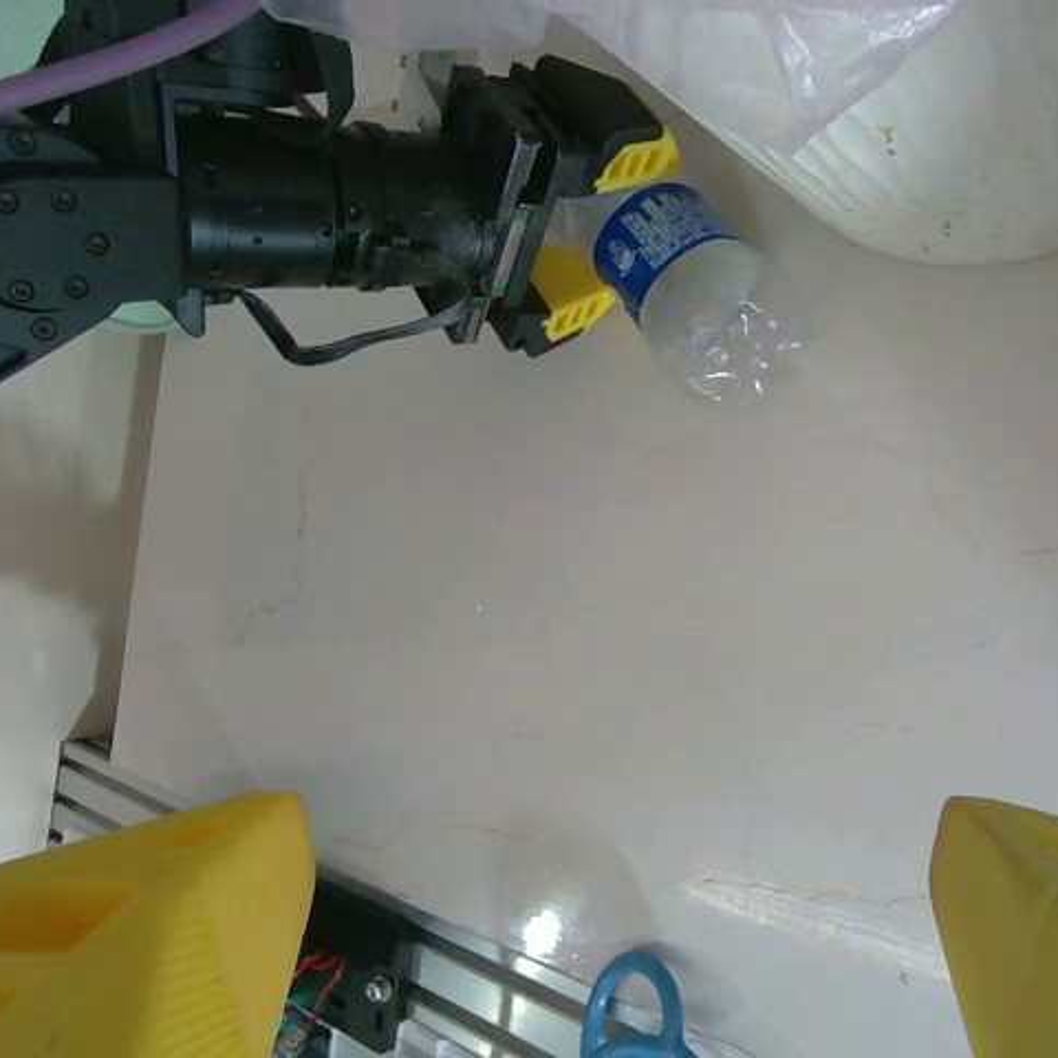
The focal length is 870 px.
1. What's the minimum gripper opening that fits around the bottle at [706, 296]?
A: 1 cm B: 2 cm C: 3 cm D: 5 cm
D
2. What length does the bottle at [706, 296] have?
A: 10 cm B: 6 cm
A
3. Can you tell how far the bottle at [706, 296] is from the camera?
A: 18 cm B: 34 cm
B
